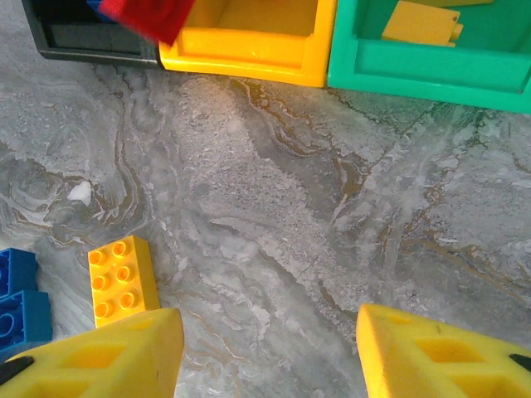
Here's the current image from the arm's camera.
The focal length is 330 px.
Imagine wiping the image blank with a sideways stroke beginning at the right border. Does the blue lego at [25, 311] vanish ahead of the centre point?
a. yes
b. no
Answer: b
Which thirds line would the yellow lego at [122, 278] have to cross the centre of the frame to reach: left or right?
a. right
b. left
Answer: a
To push the red lego at [159, 20] away from the blue lego at [25, 311], which side of the red lego at [159, 20] does my hand go on, left or right, from the camera's view?
a. right
b. left
Answer: b
Calling sorted(objects, key=lambda o: o.y) on pixel coordinates with y pointing down, which is first, the blue lego at [25, 311] or the red lego at [159, 20]?
a. the blue lego
b. the red lego
Answer: b
